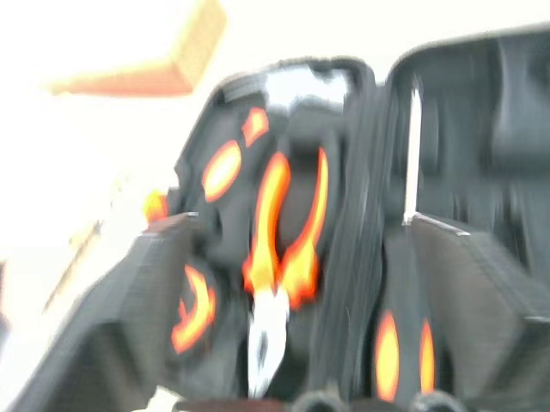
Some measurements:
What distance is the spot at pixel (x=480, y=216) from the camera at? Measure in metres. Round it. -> About 0.17 metres.
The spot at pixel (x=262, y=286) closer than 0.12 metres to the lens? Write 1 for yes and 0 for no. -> 0
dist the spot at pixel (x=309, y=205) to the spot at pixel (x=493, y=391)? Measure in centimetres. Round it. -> roughly 15 centimetres
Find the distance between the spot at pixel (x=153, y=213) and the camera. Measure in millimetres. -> 258 millimetres, roughly.
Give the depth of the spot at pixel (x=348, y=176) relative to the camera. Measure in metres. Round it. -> Its depth is about 0.20 metres.
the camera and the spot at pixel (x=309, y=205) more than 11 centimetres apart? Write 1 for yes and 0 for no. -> 1
